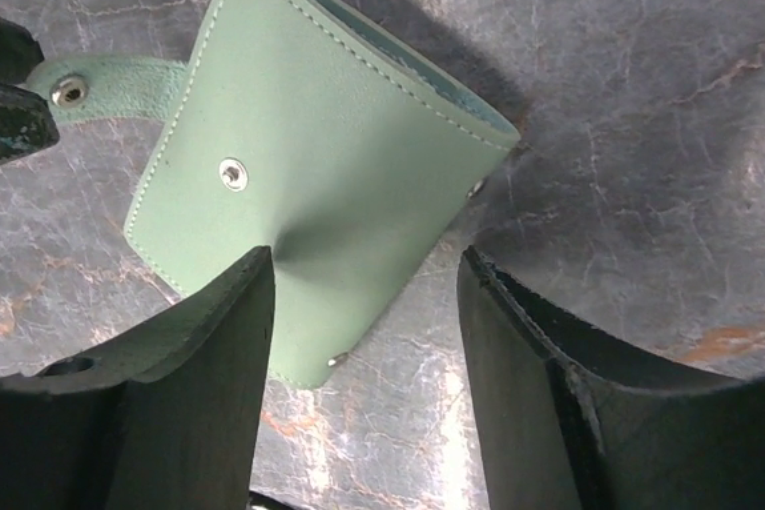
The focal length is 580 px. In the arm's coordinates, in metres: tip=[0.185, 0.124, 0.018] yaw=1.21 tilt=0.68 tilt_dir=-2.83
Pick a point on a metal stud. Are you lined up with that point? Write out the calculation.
Metal stud: pixel (232, 171)
Where the gripper would land if lowered vertically: (366, 257)
Error right in the picture ≈ -0.036 m
Error up in the picture ≈ 0.021 m
Picture right, in the arm's axes = (cos(yaw), sin(yaw)) = (cos(1.21), sin(1.21)) = (0.353, 0.936)
Picture up, in the arm's axes = (-sin(yaw), cos(yaw)) = (-0.936, 0.353)
Move = error right · picture right + error up · picture up = -0.036 · (0.353, 0.936) + 0.021 · (-0.936, 0.353) = (-0.032, -0.026) m
New position = tip + move = (0.185, 0.124) + (-0.032, -0.026) = (0.153, 0.098) m
Length of the move = √((-0.032)² + (-0.026)²) = 0.041 m
Lined up (within 0.02 m)? 0.041 ≥ 0.02, so no
